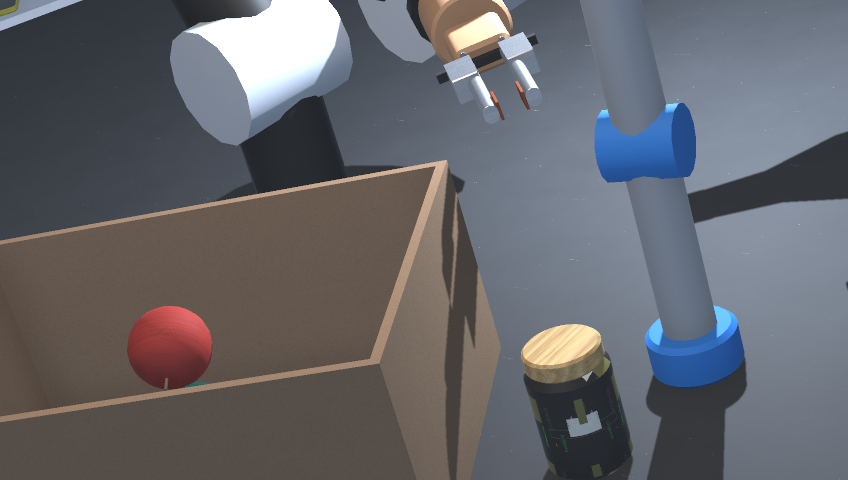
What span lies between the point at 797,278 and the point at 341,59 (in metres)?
0.453

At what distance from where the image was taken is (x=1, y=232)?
6.967 ft

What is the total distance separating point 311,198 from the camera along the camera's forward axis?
156.8 centimetres

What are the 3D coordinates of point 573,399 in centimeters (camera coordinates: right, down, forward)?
(10.2, 10.9, 137.2)

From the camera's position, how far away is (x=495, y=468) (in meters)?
1.456

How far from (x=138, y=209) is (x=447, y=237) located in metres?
0.655

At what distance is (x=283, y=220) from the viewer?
1.581 meters

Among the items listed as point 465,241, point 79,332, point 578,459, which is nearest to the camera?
point 578,459

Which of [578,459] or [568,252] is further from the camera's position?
[568,252]

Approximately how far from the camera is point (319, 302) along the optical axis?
5.287 feet

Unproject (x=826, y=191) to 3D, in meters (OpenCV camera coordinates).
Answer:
(0.342, -0.041, 1.702)

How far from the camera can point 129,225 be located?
160.5cm

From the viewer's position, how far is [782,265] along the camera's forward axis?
160.9 cm

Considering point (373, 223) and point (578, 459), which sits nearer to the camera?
point (578, 459)

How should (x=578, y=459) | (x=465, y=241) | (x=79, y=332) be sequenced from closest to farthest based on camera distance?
(x=578, y=459) → (x=465, y=241) → (x=79, y=332)

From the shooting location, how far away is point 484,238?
1799 mm

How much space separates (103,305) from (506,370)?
338 millimetres

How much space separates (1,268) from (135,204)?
0.456 metres

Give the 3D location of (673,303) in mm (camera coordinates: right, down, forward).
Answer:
(182, 46, 1462)

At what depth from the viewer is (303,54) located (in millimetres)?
1739

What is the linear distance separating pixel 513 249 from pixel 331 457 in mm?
483

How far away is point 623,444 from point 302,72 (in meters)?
0.507
